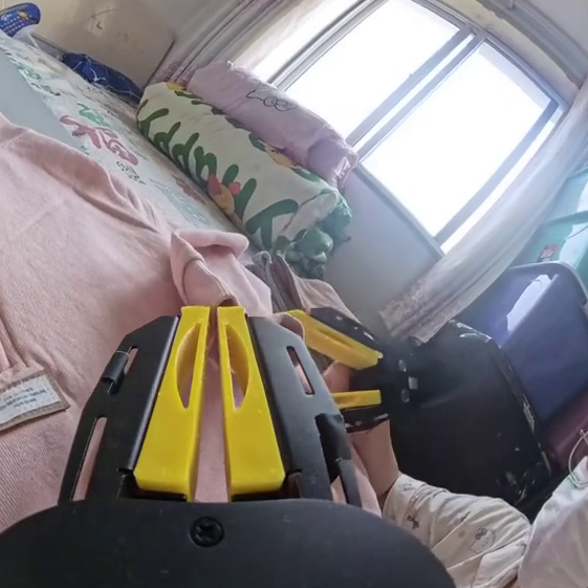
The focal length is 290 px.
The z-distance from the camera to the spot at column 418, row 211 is 181 centimeters.
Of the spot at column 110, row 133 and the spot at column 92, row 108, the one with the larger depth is the spot at column 92, row 108.
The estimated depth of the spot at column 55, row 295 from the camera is 17 centimeters.
